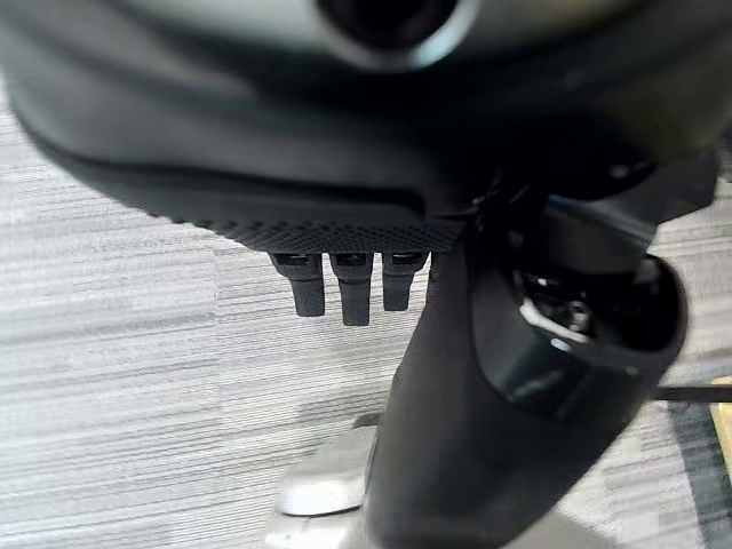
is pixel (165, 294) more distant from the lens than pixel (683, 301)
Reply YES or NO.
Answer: YES
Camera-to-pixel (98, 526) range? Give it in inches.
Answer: 19.0
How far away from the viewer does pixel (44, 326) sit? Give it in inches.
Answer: 19.6
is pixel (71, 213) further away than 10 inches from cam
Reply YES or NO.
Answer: YES
